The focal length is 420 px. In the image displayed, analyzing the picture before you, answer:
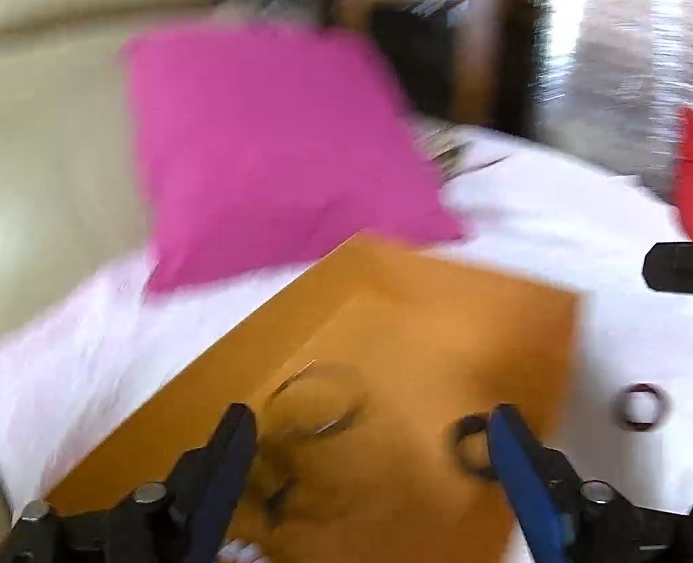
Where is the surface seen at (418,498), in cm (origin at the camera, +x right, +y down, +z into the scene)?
(3.9, 12.0, 20.6)

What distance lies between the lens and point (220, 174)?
0.39m

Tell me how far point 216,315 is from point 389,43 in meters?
0.85

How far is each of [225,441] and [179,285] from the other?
34.5cm

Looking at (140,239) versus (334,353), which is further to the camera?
(140,239)

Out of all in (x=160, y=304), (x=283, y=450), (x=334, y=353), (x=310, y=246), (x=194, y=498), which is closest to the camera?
(x=194, y=498)

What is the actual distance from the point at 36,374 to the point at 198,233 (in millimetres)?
216

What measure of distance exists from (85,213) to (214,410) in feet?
1.02

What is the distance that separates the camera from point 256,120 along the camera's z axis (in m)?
0.41

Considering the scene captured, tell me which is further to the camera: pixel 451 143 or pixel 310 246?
pixel 451 143

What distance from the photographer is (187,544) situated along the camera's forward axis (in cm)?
6.0

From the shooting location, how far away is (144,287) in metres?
0.41

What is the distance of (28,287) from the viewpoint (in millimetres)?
364

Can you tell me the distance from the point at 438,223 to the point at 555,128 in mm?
691

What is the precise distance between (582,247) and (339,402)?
17.31 inches

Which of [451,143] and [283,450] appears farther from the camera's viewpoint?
[451,143]

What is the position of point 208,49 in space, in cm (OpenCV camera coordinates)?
(-17.1, -28.4, 43.1)

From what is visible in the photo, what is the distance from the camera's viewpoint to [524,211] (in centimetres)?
57.5

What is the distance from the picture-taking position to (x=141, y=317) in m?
0.37

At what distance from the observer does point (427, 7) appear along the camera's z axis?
2.624 feet

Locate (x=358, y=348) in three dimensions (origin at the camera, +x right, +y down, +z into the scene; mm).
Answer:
(9, 52, 320)

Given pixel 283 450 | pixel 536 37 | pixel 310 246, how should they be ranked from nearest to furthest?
pixel 283 450 < pixel 310 246 < pixel 536 37

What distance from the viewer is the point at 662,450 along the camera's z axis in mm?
216
